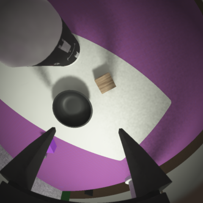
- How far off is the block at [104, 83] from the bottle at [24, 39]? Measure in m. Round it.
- approx 0.14 metres
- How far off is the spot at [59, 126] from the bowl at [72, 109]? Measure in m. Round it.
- Estimated: 0.07 metres.
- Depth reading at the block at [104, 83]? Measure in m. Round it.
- It's roughly 0.17 metres from the lens.
